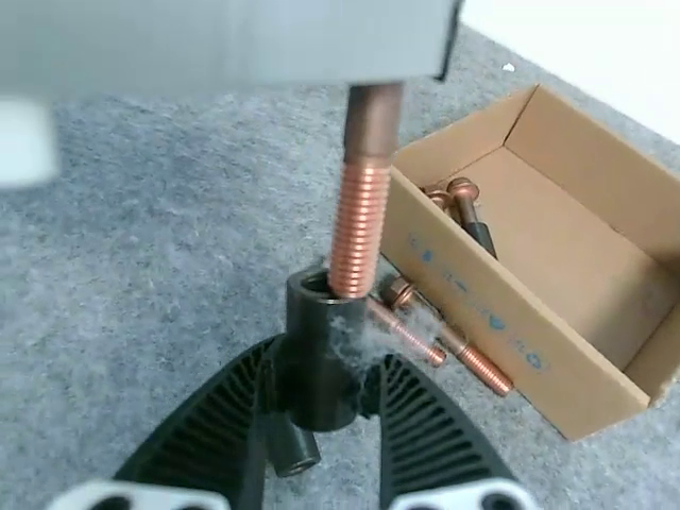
What is the depth value of point (x=599, y=249) (mm)?
308
Could you estimate how far point (x=311, y=254) is from the camera (mm)?
262
I'd like the distance from the camera to point (x=250, y=95). Use mm.
336
How far does the camera sit from point (x=173, y=237) (mm)?
250
What's the range from the camera to point (x=298, y=199) (mm)?
285
